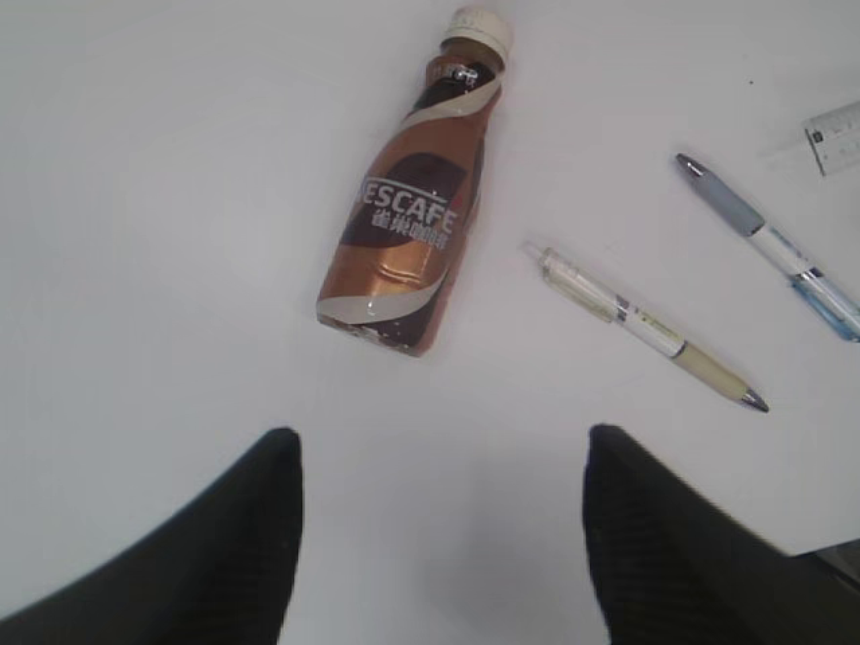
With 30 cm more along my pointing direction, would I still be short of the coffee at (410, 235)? no
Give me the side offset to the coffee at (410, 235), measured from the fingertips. Estimate: 13 mm left.
